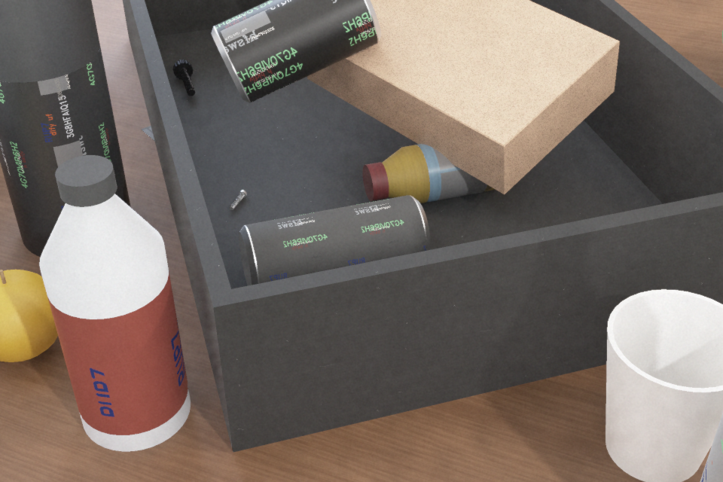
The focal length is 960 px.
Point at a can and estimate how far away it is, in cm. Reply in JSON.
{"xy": [333, 239], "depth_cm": 68.5}
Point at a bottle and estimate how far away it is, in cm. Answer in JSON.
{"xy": [114, 312], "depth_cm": 52.9}
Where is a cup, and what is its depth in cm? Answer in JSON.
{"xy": [652, 408], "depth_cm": 52.9}
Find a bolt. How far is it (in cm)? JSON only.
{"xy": [184, 74], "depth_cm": 94.8}
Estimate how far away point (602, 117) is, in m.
0.865
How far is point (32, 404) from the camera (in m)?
0.629
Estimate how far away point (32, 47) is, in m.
0.637
